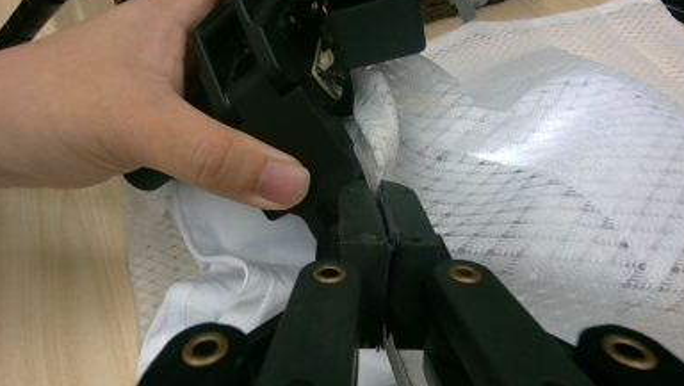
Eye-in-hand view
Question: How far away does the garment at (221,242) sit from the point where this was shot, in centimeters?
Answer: Approximately 21.5 cm.

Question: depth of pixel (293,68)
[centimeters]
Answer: Approximately 11.7 cm.

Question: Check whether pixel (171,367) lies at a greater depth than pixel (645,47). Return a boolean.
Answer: False

